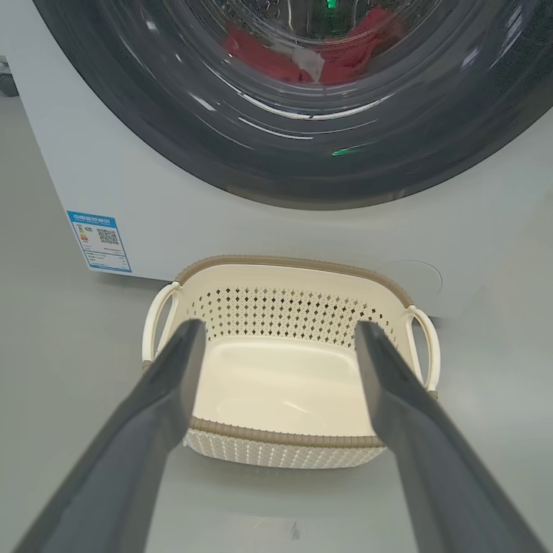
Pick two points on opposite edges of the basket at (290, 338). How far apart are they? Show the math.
Physical size ≈ 24.4 cm
Edges: (281, 467), (297, 259)
Apparent size = sqrt((297 - 281)^2 + (467 - 259)^2) = 209 px
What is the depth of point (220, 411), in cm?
48.0
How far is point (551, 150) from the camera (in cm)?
38.0
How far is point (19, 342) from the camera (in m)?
0.520
